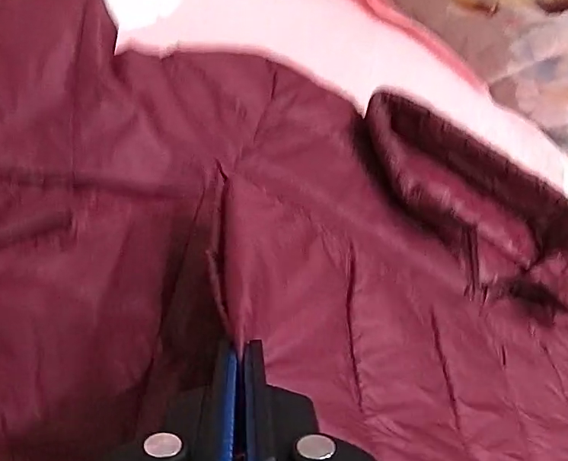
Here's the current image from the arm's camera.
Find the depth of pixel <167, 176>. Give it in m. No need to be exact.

0.21 meters.

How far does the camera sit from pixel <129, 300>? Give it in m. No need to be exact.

0.16 meters.

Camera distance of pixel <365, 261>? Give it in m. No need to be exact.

0.25 meters.

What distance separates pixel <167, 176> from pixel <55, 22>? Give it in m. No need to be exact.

0.11 meters.

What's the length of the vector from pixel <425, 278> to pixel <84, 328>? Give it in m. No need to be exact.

0.19 meters.

